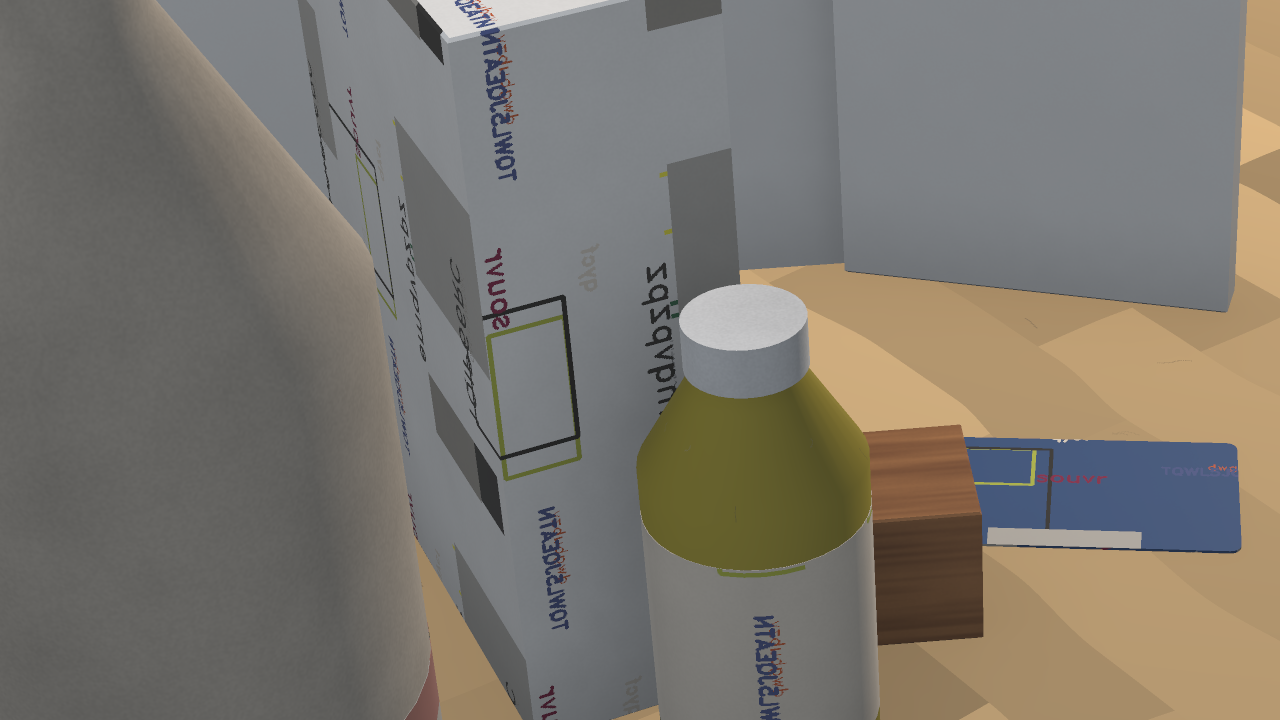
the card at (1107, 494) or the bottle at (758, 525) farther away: card
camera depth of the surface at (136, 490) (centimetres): 41.7
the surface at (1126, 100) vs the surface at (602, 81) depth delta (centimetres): 20.9
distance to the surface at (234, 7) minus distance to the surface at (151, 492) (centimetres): 43.8
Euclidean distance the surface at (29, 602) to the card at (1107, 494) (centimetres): 42.1
